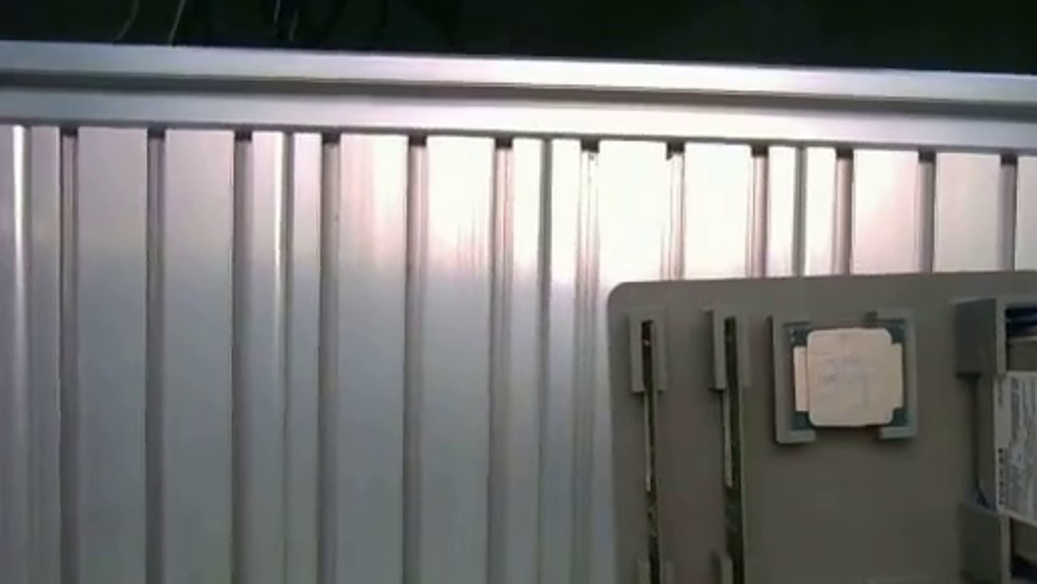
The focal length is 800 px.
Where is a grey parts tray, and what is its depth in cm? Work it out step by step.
Position in the image: (764, 510)
Edges: (615, 493), (974, 482)
Size in pixels = sqrt((974 - 615)**2 + (493 - 482)**2) = 359 px
Real size ~ 16.7 cm
Distance from the camera = focal length * real size / size in pixels = 800 * 16.7 / 359 = 37.2 cm
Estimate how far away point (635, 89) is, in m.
0.369
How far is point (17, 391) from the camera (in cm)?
36.6
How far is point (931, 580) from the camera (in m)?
0.368
